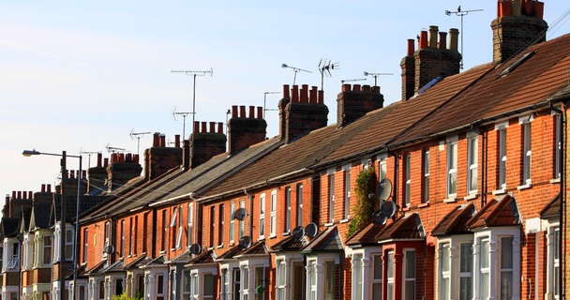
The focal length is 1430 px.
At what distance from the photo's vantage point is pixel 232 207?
171 ft

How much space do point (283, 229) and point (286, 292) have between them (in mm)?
2811

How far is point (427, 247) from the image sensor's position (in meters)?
35.3

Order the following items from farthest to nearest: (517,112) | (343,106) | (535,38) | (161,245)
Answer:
1. (161,245)
2. (343,106)
3. (535,38)
4. (517,112)

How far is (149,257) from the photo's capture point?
206 ft

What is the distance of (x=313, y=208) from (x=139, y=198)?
984 inches

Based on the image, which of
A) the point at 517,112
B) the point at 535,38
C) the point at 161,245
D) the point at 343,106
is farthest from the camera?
the point at 161,245

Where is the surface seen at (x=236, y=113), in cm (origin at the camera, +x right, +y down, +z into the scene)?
(-223, -167, 6588)

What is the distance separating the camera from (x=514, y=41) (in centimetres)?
4100

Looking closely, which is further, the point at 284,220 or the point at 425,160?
the point at 284,220

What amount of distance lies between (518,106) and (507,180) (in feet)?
5.45

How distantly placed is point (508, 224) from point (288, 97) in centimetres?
2989

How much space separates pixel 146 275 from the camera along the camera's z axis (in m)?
60.0

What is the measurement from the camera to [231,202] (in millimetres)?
52281

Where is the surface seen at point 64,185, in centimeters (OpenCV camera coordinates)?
(-767, 122, 4956)

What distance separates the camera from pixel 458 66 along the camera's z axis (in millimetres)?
47594

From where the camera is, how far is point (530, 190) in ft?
99.7

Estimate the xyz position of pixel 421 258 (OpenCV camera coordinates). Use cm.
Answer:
(339, 269, 3550)

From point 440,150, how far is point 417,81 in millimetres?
11328

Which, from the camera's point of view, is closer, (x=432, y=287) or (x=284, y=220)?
(x=432, y=287)

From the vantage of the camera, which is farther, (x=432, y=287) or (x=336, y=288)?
(x=336, y=288)

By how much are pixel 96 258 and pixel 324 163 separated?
32.0m

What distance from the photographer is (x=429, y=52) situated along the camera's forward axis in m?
46.4
